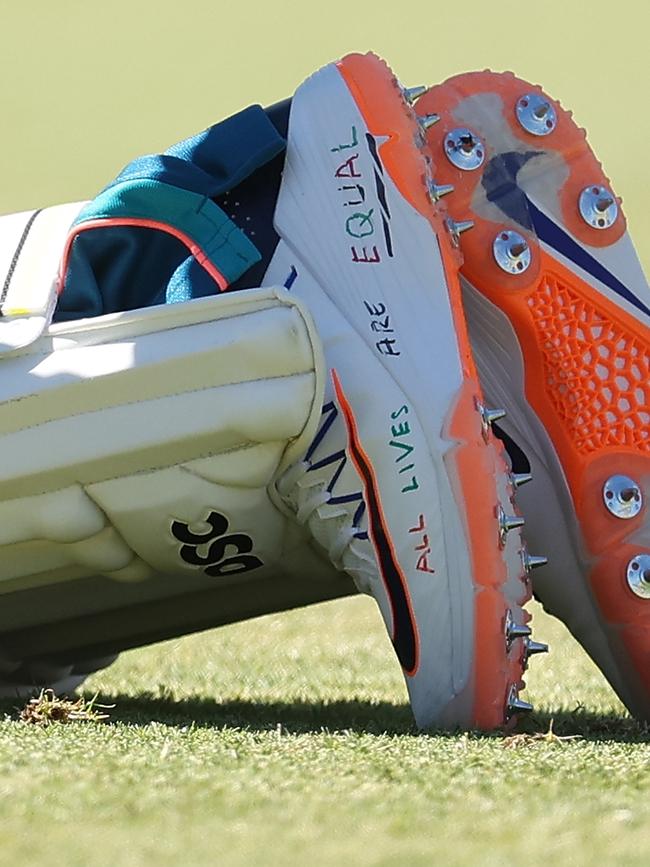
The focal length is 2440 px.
Can you tell how far the shoe outsole at (467,419) is from the camera?
Answer: Roughly 106.2 centimetres from the viewpoint.
What distance is the cricket shoe at (400,399) from the camera at?
Answer: The depth is 106.6 centimetres.
Depth estimate for the dry grass clipping at (61,710), please.
Answer: Roughly 105.4 centimetres from the viewpoint.
The dsc logo at (216,547) — depth?
Answer: About 109.1 centimetres from the camera.
Taking 50 centimetres as the threshold, is the spot at (222,420) beyond it from the camera?
Answer: Yes
What is the depth value of the spot at (171,540)?
Answer: Roughly 107.8 centimetres.
